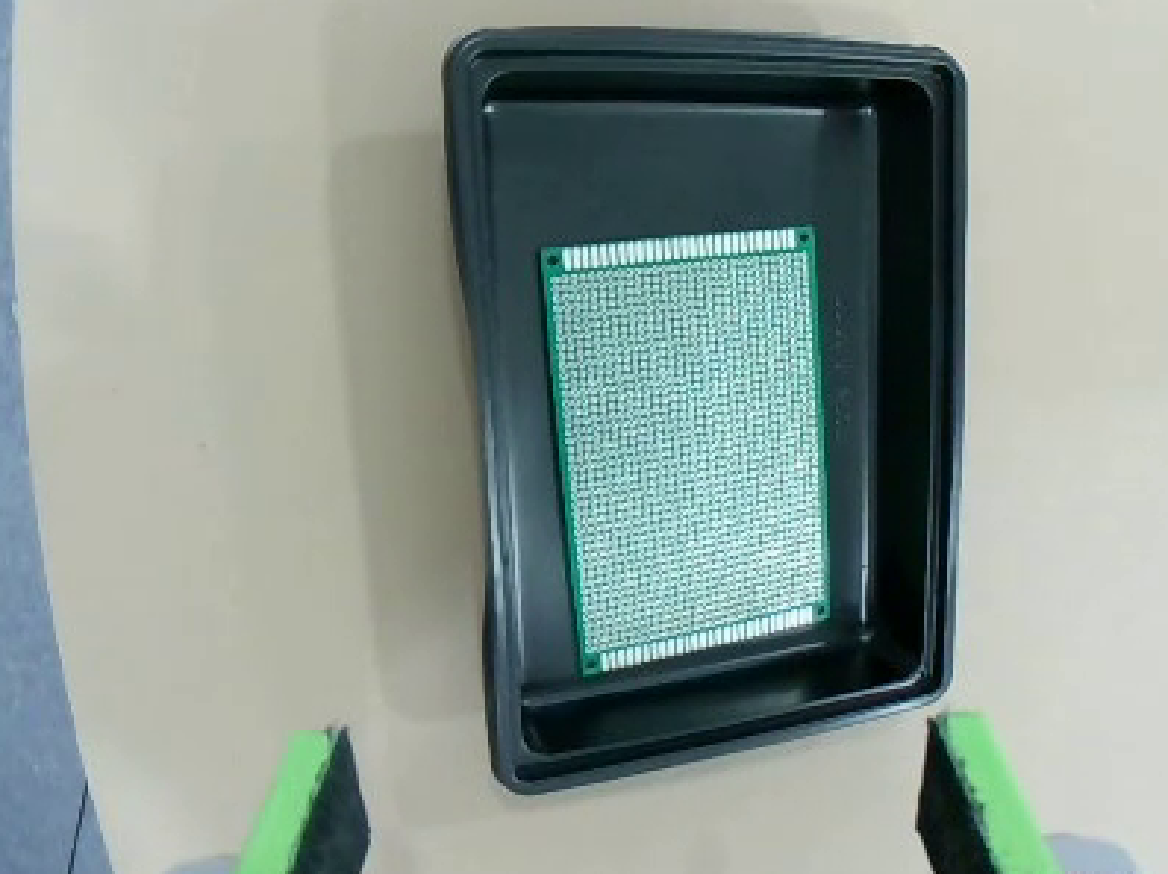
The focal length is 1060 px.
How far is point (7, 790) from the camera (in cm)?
103.7
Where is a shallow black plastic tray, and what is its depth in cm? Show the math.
Position in the image: (586, 133)
Opposite edges: (704, 33), (704, 754)
Span in the image = 754 - 33 = 721 px
Physical span ≈ 18.8 cm
Depth = focal length · physical span / span in the image = 1060 · 18.8 / 721 = 27.6 cm
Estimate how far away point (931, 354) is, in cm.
28.8
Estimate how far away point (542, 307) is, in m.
0.27
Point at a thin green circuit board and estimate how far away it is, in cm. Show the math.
Position in the image: (684, 339)
Opposite edges: (676, 239), (710, 647)
Span in the image = √((710 - 676)² + (647 - 239)²) = 409 px
Physical span ≈ 11.8 cm
Depth = focal length · physical span / span in the image = 1060 · 11.8 / 409 = 30.6 cm
